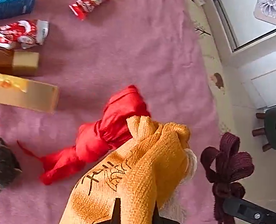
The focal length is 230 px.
<question>What's the depth to the crumpled red-and-white wrapper located at (17, 35)? Use metres. Tell me briefly.</question>
<answer>Approximately 0.273m.</answer>
<question>Compute the depth of the spot at pixel (255, 197) in camera coordinates. Use metres. Tell me briefly.</question>
<answer>Depth: 1.420m.</answer>
<question>Can you tell how far the spot at pixel (111, 192) is from the camera? Use metres. Tell me briefly.</question>
<answer>0.120m from the camera.</answer>
